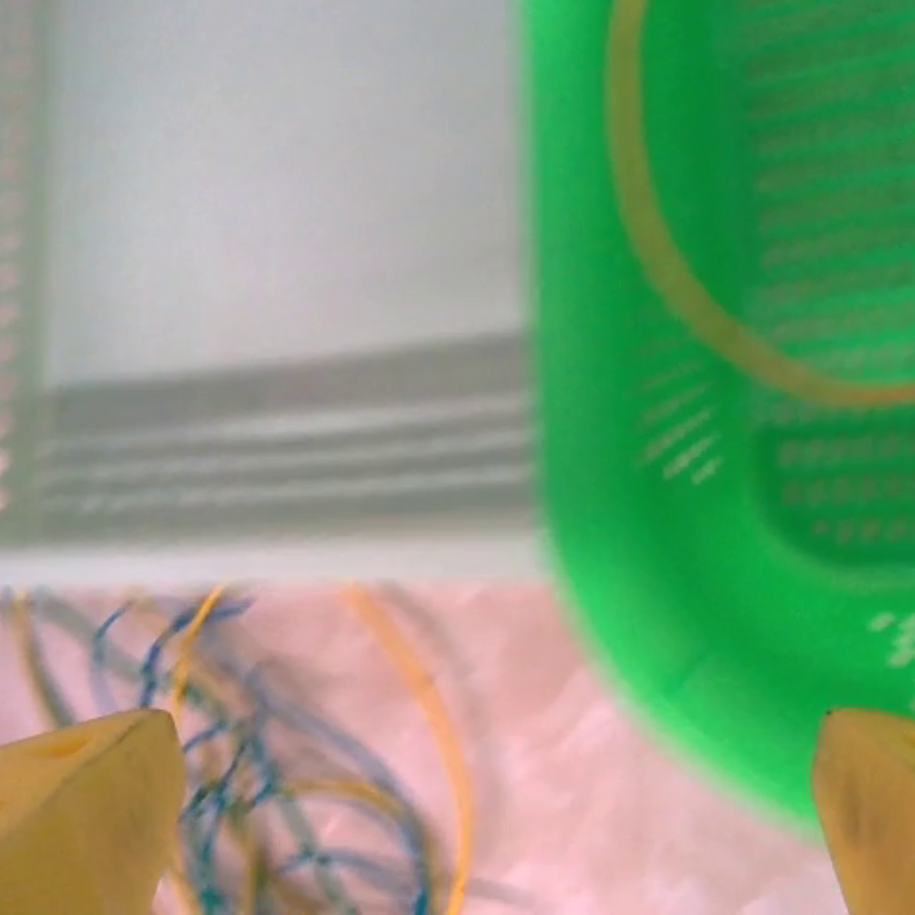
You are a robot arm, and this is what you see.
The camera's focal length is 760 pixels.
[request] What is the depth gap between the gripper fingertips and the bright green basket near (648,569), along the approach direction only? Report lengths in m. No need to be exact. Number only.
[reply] 0.05
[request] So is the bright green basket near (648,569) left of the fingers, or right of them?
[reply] right
